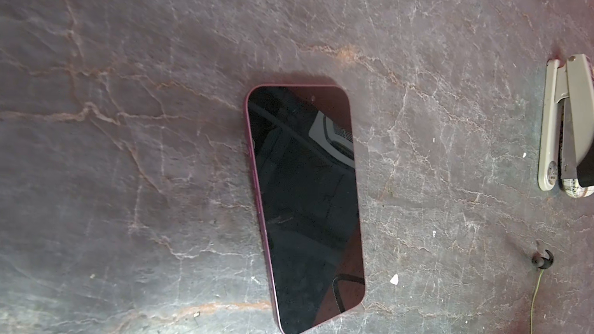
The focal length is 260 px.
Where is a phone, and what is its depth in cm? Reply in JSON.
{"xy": [300, 134], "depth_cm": 15.8}
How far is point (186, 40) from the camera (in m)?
0.134
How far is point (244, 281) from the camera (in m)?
0.158
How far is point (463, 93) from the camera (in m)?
0.250
